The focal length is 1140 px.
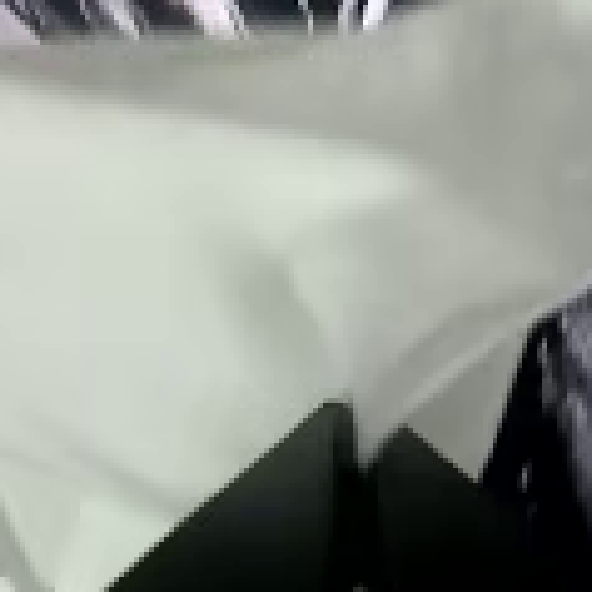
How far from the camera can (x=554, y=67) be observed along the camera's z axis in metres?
0.270

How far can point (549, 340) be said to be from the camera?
299 millimetres

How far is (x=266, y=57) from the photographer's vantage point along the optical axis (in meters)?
0.279

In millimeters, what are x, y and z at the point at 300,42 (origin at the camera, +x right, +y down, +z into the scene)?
(1, -62, 280)

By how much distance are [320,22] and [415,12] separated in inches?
0.95

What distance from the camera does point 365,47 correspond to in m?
0.274

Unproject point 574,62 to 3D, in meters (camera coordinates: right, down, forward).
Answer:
(0.066, -0.056, 0.270)

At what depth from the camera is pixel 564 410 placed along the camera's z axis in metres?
0.304

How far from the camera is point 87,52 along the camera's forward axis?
29.5 cm

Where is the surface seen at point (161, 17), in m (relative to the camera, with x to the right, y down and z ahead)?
(-0.035, -0.072, 0.297)

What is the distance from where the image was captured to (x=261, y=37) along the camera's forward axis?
0.945ft

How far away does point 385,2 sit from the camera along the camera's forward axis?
28.0cm

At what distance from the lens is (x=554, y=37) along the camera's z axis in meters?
0.269
